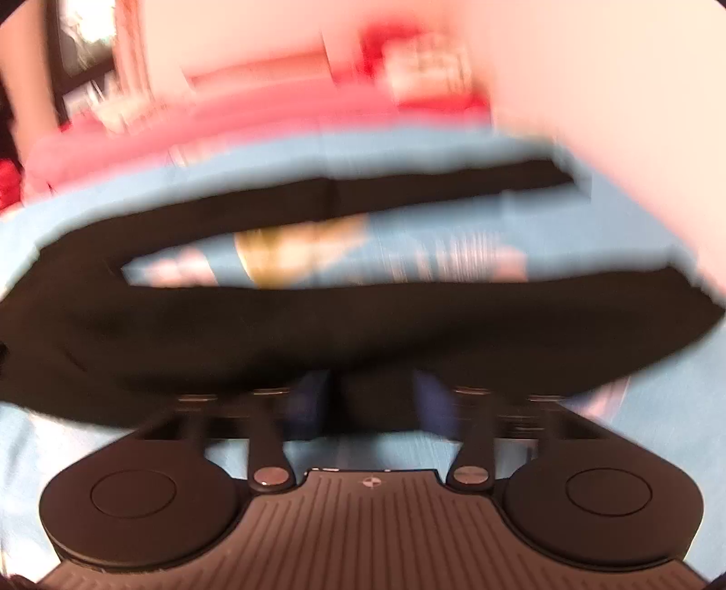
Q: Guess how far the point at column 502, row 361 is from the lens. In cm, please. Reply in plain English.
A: Along the camera's viewing axis, the point at column 502, row 361 is 15.4 cm out.
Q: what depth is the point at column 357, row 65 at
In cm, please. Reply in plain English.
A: Looking through the camera, the point at column 357, row 65 is about 111.2 cm away.
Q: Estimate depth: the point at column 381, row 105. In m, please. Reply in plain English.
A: Measured from the camera, the point at column 381, row 105 is 0.841 m away.
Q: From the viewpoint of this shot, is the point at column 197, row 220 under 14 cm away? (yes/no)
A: No
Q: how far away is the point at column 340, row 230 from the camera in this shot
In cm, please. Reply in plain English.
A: Seen from the camera, the point at column 340, row 230 lies at a depth of 28.4 cm.
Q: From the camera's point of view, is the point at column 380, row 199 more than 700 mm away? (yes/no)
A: No
